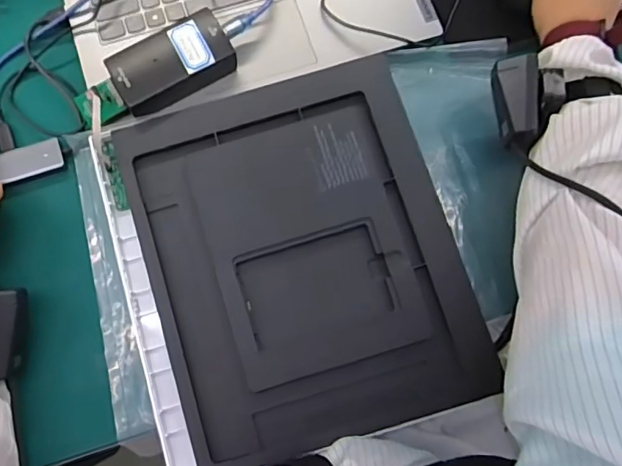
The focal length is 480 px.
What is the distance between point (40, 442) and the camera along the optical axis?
1.201 feet

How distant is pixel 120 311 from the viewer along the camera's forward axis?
0.395 meters

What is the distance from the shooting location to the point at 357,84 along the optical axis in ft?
1.427

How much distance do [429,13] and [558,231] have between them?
0.832ft

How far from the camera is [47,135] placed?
0.424 m

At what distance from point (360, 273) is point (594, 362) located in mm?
178

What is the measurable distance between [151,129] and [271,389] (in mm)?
239

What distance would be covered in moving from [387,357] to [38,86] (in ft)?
1.292

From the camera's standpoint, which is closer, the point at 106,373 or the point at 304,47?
the point at 106,373

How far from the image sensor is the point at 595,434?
0.802 ft

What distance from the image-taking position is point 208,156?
0.405 metres

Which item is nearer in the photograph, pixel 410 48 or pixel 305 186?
pixel 305 186

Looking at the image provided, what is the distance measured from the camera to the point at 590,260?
1.001 feet

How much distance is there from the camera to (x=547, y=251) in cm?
33.4

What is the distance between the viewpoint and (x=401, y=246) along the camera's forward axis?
40.3cm

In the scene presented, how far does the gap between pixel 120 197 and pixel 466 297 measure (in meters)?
0.302

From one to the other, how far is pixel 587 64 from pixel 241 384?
1.187ft

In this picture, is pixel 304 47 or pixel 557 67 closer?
pixel 557 67

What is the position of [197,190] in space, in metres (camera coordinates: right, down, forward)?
(-0.096, -0.036, 0.399)

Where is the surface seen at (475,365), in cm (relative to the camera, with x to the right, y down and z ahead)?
(12.7, 10.4, 38.7)

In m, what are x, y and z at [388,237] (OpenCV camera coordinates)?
(0.063, 0.004, 0.404)
